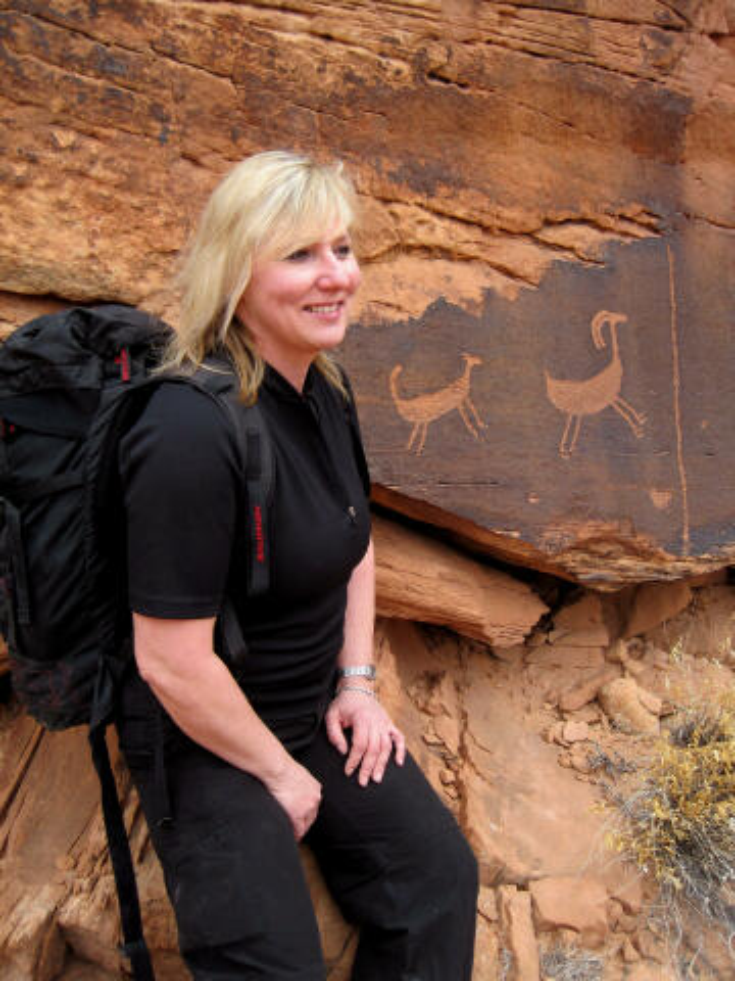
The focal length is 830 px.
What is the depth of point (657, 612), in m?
3.941
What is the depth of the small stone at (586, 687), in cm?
365.8
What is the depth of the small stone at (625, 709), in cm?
354.7
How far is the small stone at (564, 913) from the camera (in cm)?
276.2
